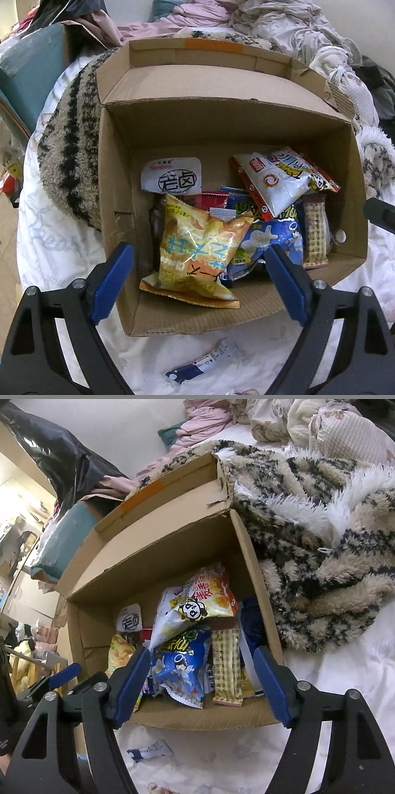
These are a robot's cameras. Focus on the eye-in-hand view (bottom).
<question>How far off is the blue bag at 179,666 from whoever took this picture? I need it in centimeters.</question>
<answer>19.0</answer>
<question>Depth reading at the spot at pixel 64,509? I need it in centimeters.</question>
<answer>69.6</answer>
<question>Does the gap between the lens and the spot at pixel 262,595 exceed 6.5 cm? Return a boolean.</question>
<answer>true</answer>
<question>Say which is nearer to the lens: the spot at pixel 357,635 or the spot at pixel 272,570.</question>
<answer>spot at pixel 357,635</answer>
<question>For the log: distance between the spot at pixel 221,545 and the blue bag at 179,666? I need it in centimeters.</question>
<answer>14.1</answer>
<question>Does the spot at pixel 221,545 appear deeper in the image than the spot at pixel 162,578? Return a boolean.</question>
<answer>false</answer>
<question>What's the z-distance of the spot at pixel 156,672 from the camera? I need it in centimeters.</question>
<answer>21.2</answer>
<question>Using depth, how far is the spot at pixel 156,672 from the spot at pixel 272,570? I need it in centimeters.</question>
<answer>18.8</answer>
